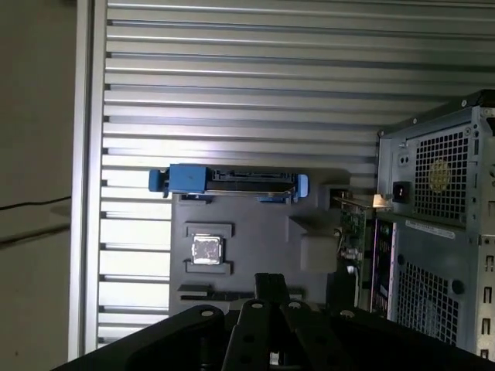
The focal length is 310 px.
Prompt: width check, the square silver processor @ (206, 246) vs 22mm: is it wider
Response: yes

